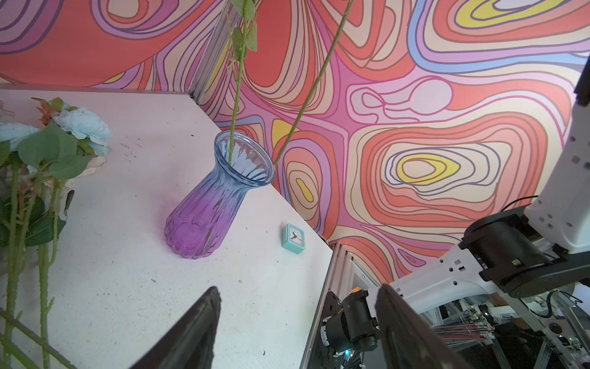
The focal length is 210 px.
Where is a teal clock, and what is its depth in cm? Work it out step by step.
Position in the image: (293, 240)
Edges: (282, 233), (304, 244)
Apparent span = √((304 − 282)² + (244 − 233)²) = 25 px
Physical span ≈ 6.8 cm
Depth = focal length × physical span / apparent span = 210 × 6.8 / 25 = 57.1 cm
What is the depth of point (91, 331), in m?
0.26
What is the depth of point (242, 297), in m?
0.40
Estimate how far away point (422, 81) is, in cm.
52.1
